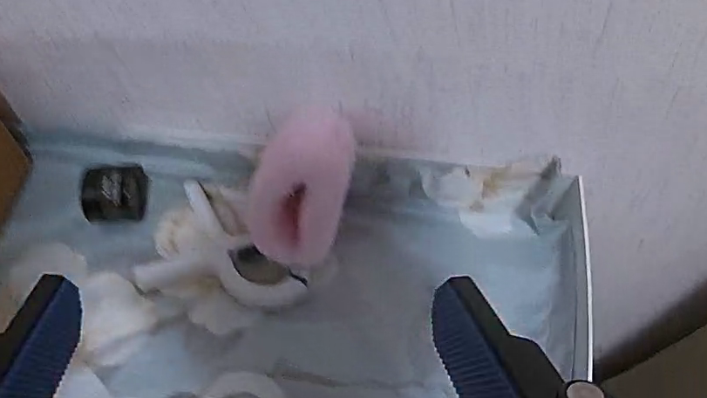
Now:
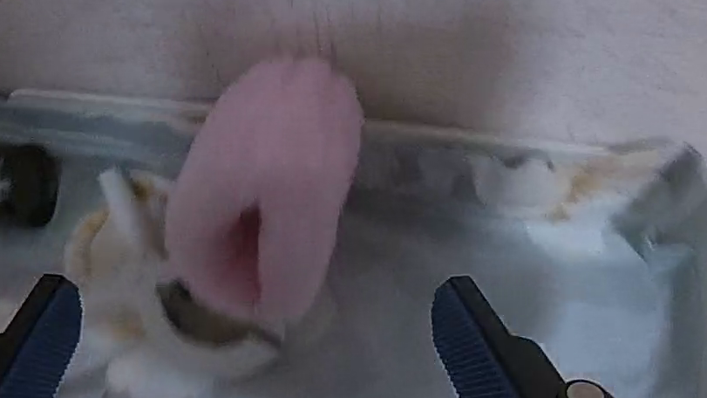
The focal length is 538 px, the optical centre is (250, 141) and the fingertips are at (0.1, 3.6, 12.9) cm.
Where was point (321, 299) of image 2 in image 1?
[329, 258]
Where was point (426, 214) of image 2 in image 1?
[393, 205]
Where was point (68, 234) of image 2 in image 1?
[156, 226]
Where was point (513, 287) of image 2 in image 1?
[451, 253]
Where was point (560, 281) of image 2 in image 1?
[483, 250]
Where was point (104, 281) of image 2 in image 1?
[187, 255]
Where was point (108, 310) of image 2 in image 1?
[189, 273]
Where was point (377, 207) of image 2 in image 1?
[367, 208]
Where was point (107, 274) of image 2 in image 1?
[189, 250]
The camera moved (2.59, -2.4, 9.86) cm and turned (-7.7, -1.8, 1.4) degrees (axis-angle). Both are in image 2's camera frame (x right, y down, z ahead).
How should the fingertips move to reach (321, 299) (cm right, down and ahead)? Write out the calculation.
Match in image 1: (329, 258)
Lens distortion: small
Without the rotation = (329, 258) rotated by (7.7, 1.8, -1.4) degrees = (347, 182)
Shift in y = 182 - 299 = -117 px
Pixels from centre = 182 - 141 = 41 px
Depth = (focal length * move down - pixels from centre * move ahead) / shift = (538 * (-2.4) - 41 * 9.86) / (-117) = (-1291.2 - 404.26) / (-117) = -1695.46 / (-117) = 14.5 cm
Right of the camera ~ 2.0 cm
Down from the camera ~ 4.4 cm
Offset = (right, down, depth) - fingertips = (2.0, 4.4, 14.5) - (0.1, 3.6, 12.9) = (1.9, 0.8, 1.6) cm
Is that point where the fingertips would close? maybe
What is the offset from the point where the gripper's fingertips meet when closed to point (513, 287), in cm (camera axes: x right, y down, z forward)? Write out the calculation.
Match in image 1: (451, 253)
Lens distortion: large, but it mostly cancels out here
Without the rotation = (451, 253) rotated by (7.7, 1.8, -1.4) degrees = (468, 175)
Shift in y = 175 - 287 = -112 px
Pixels from centre = 175 - 141 = 34 px
Depth = (focal length * move down - pixels from centre * move ahead) / shift = (538 * (-2.4) - 34 * 9.86) / (-112) = (-1291.2 - 335.24) / (-112) = -1626.44 / (-112) = 14.5 cm
Right of the camera ~ 8.0 cm
Down from the camera ~ 4.4 cm
Offset = (right, down, depth) - fingertips = (8.0, 4.4, 14.5) - (0.1, 3.6, 12.9) = (7.9, 0.8, 1.6) cm
Is that point where the fingertips would close? no
